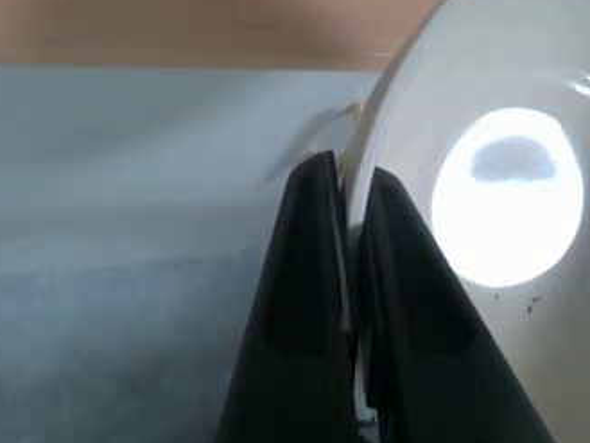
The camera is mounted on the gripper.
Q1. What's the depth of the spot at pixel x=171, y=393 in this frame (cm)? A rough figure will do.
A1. roughly 94 centimetres

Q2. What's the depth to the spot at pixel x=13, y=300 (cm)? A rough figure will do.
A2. roughly 89 centimetres

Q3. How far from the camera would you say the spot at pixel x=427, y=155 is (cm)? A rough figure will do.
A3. roughly 16 centimetres

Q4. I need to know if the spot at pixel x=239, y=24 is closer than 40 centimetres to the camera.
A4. yes

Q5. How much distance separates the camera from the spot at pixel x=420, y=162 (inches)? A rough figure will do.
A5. roughly 6 inches

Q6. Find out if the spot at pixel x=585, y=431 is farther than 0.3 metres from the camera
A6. no

